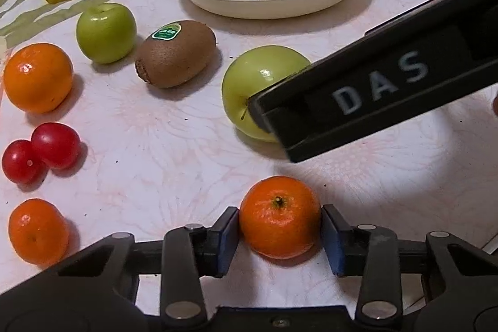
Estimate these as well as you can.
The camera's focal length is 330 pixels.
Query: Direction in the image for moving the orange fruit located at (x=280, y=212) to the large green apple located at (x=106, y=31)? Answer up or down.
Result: Up.
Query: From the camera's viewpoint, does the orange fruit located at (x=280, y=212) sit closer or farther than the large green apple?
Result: Closer.
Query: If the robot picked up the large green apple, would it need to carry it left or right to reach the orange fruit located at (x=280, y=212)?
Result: Right.
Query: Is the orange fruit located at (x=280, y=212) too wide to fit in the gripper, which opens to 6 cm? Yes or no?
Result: No.
